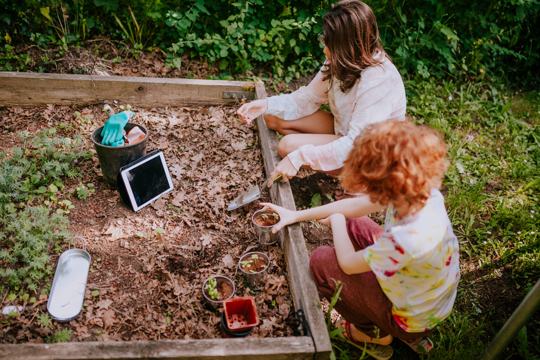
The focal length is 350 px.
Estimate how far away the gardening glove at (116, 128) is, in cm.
240.2
